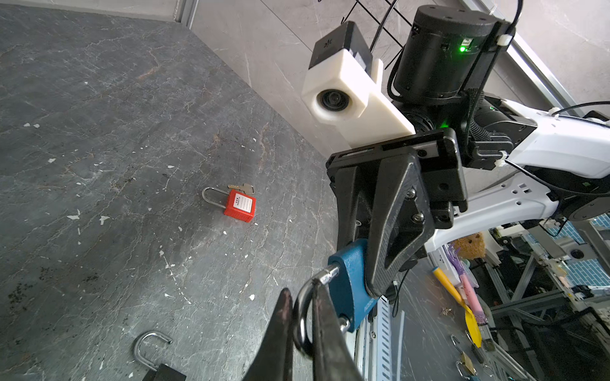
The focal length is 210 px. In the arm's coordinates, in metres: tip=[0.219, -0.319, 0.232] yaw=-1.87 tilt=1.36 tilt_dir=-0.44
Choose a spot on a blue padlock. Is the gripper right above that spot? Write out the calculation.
Blue padlock: at (354, 303)
Where the gripper would land: (302, 303)
Gap right in the picture ≈ 0.034 m
Gap up in the picture ≈ 0.006 m
Picture right, in the arm's axes = (cos(yaw), sin(yaw)) = (cos(-1.87), sin(-1.87)) = (-0.295, -0.956)
Picture up, in the arm's axes = (-sin(yaw), cos(yaw)) = (0.956, -0.295)
Move = gap right × picture right + gap up × picture up = 0.034 × (-0.295, -0.956) + 0.006 × (0.956, -0.295) = (-0.004, -0.034) m
Goal = tip + move = (0.219, -0.319) + (-0.004, -0.034) = (0.215, -0.353) m
Distance to move = √((-0.004)² + (-0.034)²) = 0.034 m
Lined up (within 0.02 m)? 0.034 ≥ 0.02, so no
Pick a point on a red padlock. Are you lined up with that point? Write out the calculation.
Red padlock: at (240, 205)
Where the gripper would land: (302, 303)
Gap right in the picture ≈ 0.004 m
Gap up in the picture ≈ 0.204 m
Picture right, in the arm's axes = (cos(yaw), sin(yaw)) = (cos(-1.87), sin(-1.87)) = (-0.295, -0.956)
Picture up, in the arm's axes = (-sin(yaw), cos(yaw)) = (0.956, -0.295)
Move = gap right × picture right + gap up × picture up = 0.004 × (-0.295, -0.956) + 0.204 × (0.956, -0.295) = (0.194, -0.064) m
Goal = tip + move = (0.219, -0.319) + (0.194, -0.064) = (0.413, -0.383) m
Distance to move = √(0.194² + (-0.064)²) = 0.204 m
Lined up (within 0.02 m)? 0.204 ≥ 0.02, so no
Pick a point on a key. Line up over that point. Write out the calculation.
Key: at (246, 187)
Where the gripper would land: (302, 303)
Gap right in the picture ≈ 0.010 m (as if seen from straight overhead; perspective puts the point's pixel left of the landing spot)
Gap up in the picture ≈ 0.266 m
Picture right, in the arm's axes = (cos(yaw), sin(yaw)) = (cos(-1.87), sin(-1.87)) = (-0.295, -0.956)
Picture up, in the arm's axes = (-sin(yaw), cos(yaw)) = (0.956, -0.295)
Move = gap right × picture right + gap up × picture up = 0.010 × (-0.295, -0.956) + 0.266 × (0.956, -0.295) = (0.251, -0.088) m
Goal = tip + move = (0.219, -0.319) + (0.251, -0.088) = (0.470, -0.407) m
Distance to move = √(0.251² + (-0.088)²) = 0.266 m
Lined up already (within 0.02 m)? 0.266 ≥ 0.02, so no
